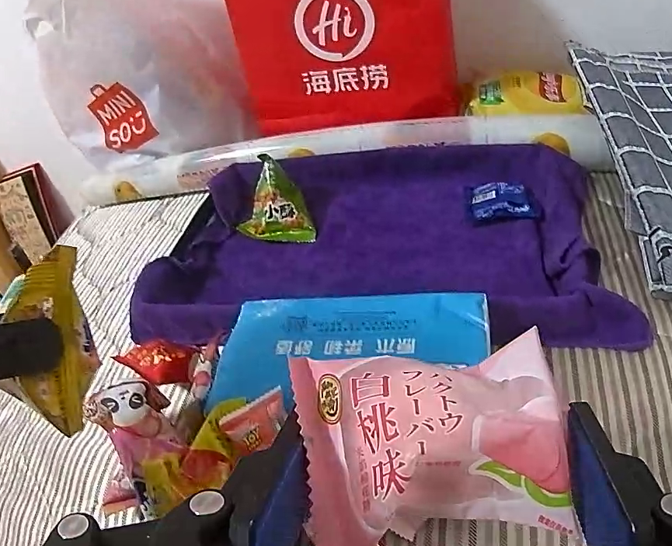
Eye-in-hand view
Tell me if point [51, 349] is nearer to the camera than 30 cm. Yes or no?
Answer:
Yes.
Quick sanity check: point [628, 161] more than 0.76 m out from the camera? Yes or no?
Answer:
No.
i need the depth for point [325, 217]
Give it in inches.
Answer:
17.5 in.
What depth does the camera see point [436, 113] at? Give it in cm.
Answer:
47.2 cm.
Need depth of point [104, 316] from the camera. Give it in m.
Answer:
0.431 m.
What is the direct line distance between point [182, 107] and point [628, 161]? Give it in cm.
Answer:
46.3 cm.
